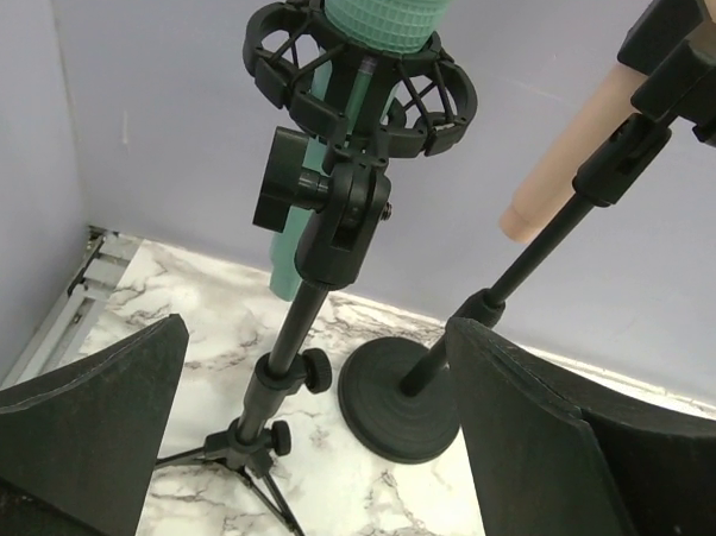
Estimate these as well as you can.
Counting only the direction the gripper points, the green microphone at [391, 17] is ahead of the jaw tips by 0.080 metres.
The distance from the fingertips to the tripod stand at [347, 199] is 0.046 metres.
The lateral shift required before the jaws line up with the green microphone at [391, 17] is 0.024 metres to the right.
